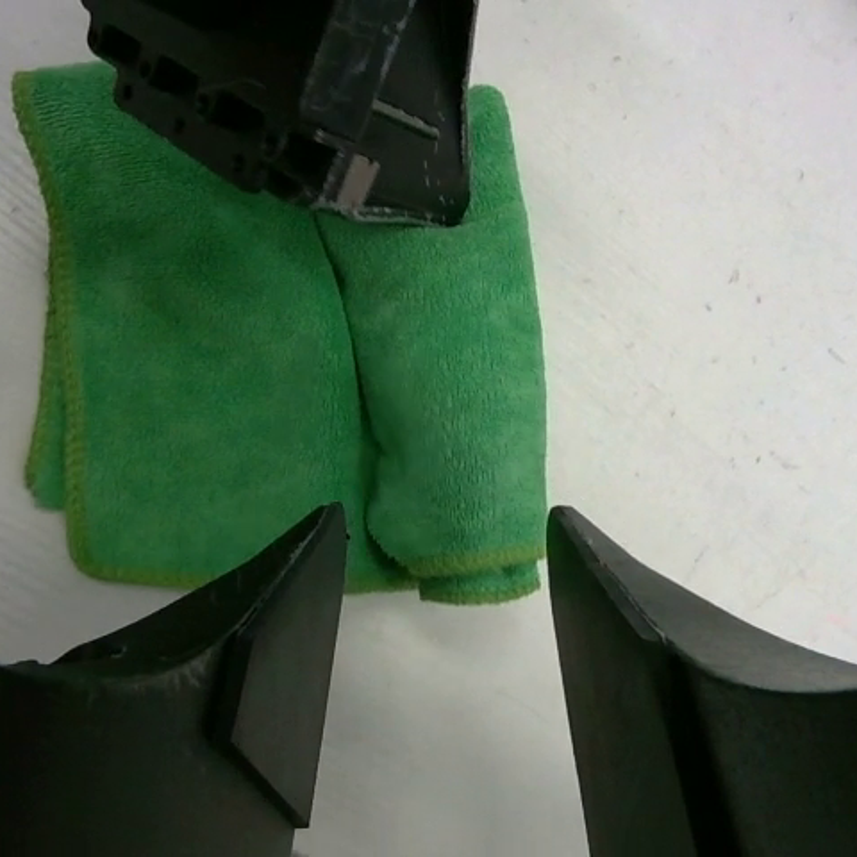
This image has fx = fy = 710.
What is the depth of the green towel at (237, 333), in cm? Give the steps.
Physical size ≈ 14.1 cm
Edge pixels: (45, 336), (538, 329)
Size in the image = √((538 - 45)² + (336 - 329)²) = 493 px
Depth = focal length · physical size / size in the image = 710 · 14.1 / 493 = 20.3 cm
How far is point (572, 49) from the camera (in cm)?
27.6
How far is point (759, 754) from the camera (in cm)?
5.2
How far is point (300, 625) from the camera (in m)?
0.106
